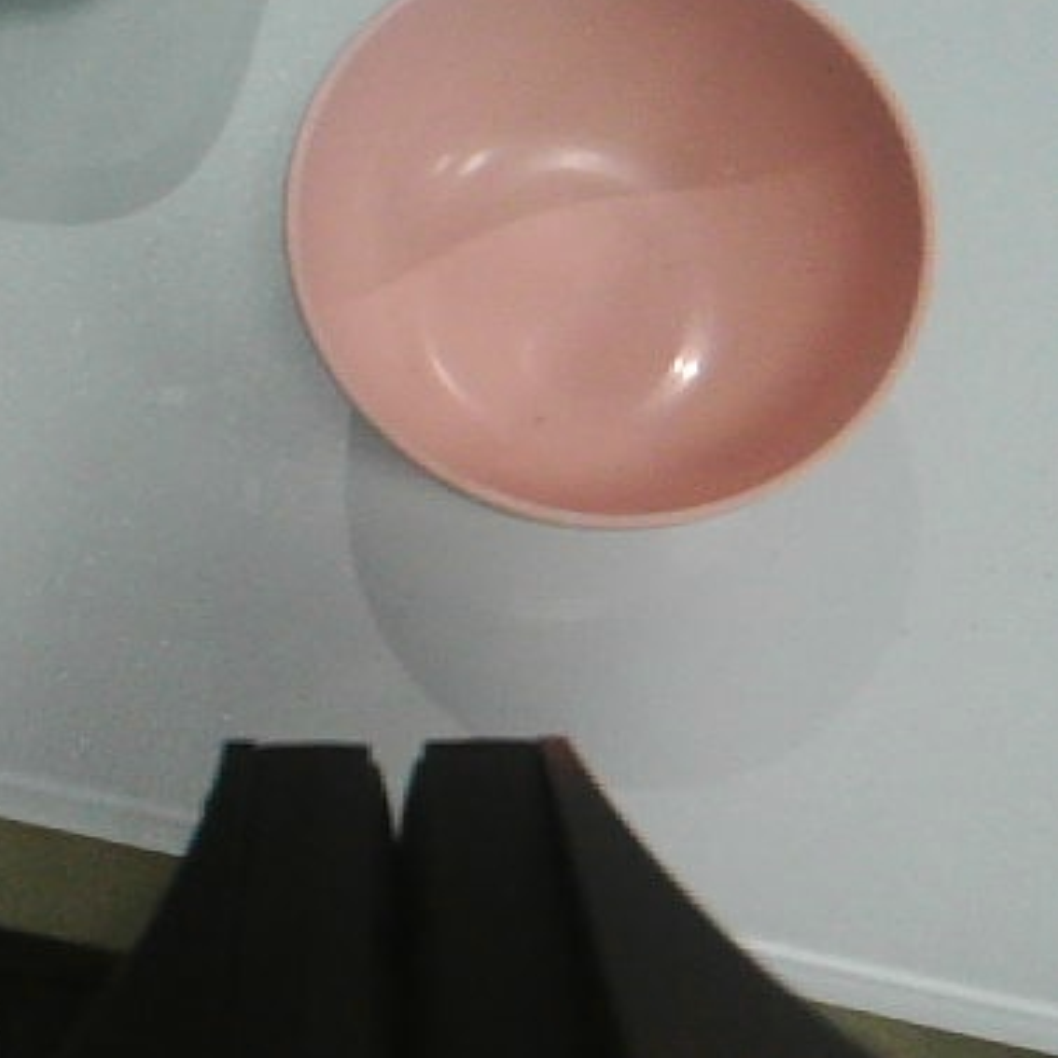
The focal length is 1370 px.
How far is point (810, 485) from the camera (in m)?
0.331
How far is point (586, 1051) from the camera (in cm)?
7.8
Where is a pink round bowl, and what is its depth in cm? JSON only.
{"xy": [608, 191], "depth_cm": 33.7}
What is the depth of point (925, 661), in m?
0.320
